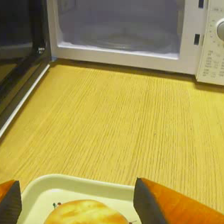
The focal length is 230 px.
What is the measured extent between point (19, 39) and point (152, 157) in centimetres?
26.8

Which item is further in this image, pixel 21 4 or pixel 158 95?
pixel 158 95

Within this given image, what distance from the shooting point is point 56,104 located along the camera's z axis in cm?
36.5

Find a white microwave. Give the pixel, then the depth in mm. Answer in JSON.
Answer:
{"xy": [220, 28], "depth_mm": 336}

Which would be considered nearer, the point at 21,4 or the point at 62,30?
the point at 21,4

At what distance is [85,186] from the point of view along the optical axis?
21.9 centimetres

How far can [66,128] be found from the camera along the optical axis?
12.38 inches

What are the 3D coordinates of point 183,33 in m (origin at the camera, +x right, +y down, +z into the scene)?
(0.129, -0.154, 0.375)

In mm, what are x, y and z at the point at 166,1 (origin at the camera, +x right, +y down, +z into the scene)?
(105, -225, 370)

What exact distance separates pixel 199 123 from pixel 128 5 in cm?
27.5

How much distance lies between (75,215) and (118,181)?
0.089m

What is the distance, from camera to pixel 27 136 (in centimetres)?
29.8

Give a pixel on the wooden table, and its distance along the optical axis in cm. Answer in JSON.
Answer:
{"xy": [188, 135], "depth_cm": 30.9}

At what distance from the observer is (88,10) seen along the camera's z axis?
0.422m

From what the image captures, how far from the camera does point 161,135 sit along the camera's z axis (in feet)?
1.008

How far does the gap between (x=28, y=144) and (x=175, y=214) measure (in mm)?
230

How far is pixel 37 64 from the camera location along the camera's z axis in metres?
0.393

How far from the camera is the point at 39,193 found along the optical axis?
21.5 centimetres
